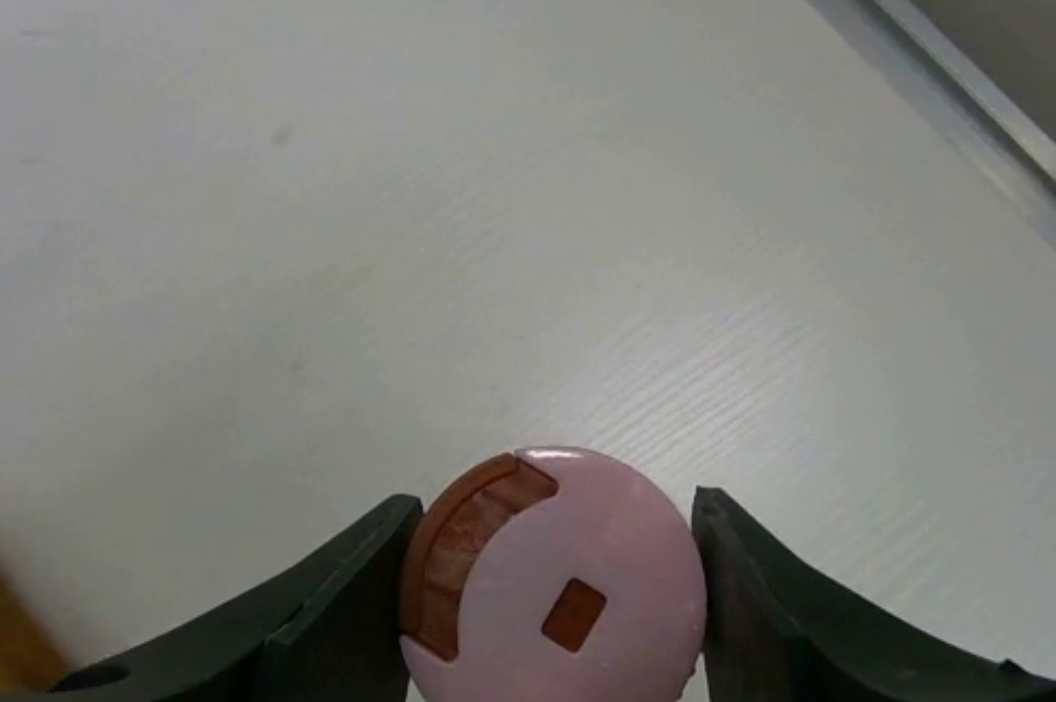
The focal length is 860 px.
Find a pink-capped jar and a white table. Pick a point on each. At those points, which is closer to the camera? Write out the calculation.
Pink-capped jar: pixel (556, 614), depth ~ 11.6 cm
White table: pixel (324, 200), depth ~ 30.9 cm
Depths: 11.6 < 30.9
Closer to the camera: pink-capped jar
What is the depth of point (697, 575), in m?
0.118
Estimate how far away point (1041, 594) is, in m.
0.261
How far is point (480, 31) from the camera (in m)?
0.325
